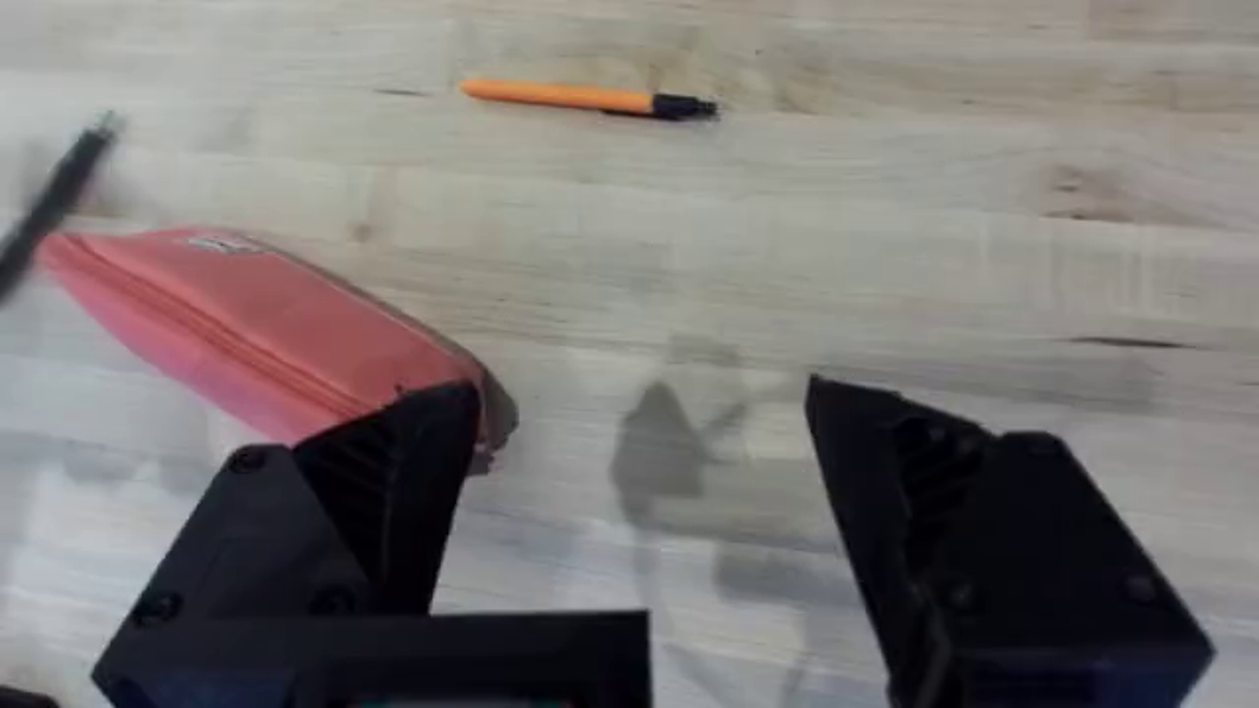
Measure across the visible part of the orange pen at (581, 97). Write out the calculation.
Real span ~ 14.6 cm
Edges: (461, 85), (715, 112)
Span in pixels = sqrt((715 - 461)**2 + (112 - 85)**2) = 255 px
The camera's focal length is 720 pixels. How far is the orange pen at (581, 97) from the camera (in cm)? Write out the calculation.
Depth = focal length * real span / span in pixels = 720 * 14.6 / 255 = 41.2 cm
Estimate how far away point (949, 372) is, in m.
0.357
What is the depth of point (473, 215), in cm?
40.6
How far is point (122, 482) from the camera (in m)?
0.429
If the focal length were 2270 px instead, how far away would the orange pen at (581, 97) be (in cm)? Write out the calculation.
Depth = focal length * real span / span in pixels = 2270 * 14.6 / 255 = 130.0 cm
